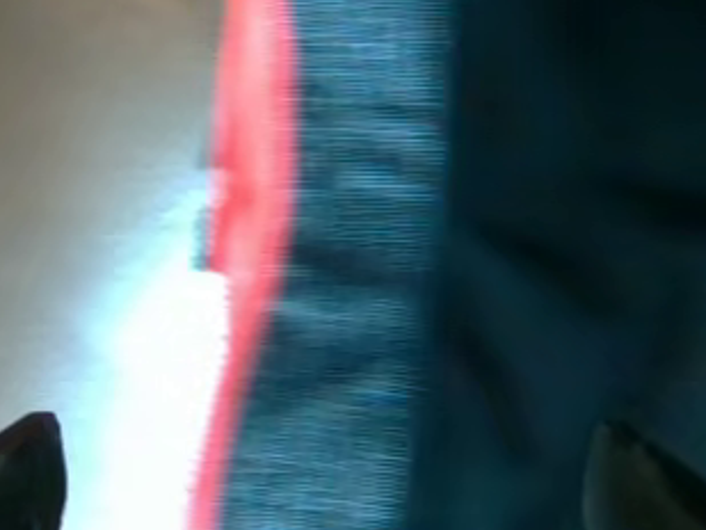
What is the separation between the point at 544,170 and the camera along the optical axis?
0.206 metres

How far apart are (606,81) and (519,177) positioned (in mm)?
34

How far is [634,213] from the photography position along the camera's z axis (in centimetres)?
20.5

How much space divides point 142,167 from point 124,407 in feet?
0.279

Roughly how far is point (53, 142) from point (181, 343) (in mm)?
78

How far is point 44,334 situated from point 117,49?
0.103 m

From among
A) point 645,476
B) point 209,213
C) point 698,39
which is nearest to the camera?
point 645,476

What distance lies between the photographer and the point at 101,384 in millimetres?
257

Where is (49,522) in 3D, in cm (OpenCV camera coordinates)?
(-3.6, 3.0, 8.9)

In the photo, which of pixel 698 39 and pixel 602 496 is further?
pixel 698 39

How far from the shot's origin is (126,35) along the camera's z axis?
0.220 metres

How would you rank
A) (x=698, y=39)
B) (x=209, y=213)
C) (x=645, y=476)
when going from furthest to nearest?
(x=209, y=213) > (x=698, y=39) > (x=645, y=476)

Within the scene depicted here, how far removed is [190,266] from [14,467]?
159mm

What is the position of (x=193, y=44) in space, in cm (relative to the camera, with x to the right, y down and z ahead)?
(-4.8, -6.6, 21.6)

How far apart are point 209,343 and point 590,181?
5.06 inches

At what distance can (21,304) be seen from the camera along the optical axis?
0.256 m

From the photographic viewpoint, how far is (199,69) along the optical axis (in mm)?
218

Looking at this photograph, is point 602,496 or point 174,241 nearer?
point 602,496

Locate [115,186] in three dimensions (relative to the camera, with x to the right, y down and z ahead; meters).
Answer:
(-0.077, -0.025, 0.235)

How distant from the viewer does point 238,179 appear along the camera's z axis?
0.217m

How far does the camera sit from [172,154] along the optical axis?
0.228m

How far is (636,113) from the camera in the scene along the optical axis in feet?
0.650
